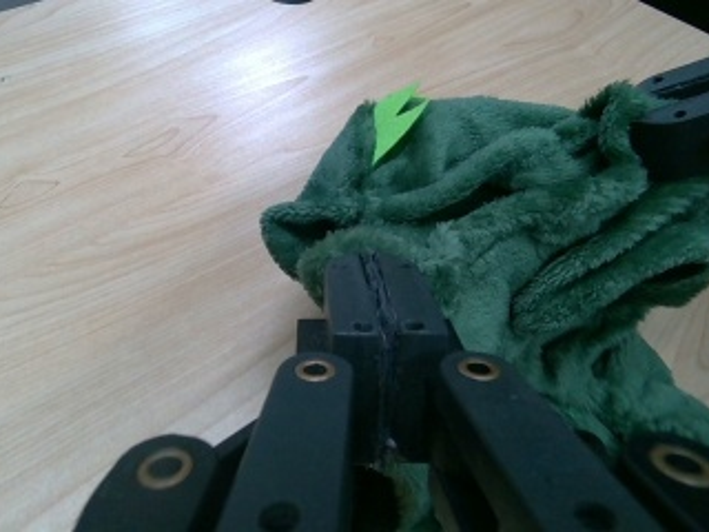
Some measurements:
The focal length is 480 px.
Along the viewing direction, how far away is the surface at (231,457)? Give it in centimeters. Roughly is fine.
6 cm from the camera.
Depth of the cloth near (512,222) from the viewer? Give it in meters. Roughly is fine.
Somewhere near 0.13 m.
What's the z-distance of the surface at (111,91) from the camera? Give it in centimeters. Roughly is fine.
Looks like 29 cm.
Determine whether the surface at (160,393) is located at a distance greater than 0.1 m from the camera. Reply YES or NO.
YES
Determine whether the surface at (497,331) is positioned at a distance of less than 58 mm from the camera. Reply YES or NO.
NO
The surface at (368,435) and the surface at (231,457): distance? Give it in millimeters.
They're about 27 mm apart.
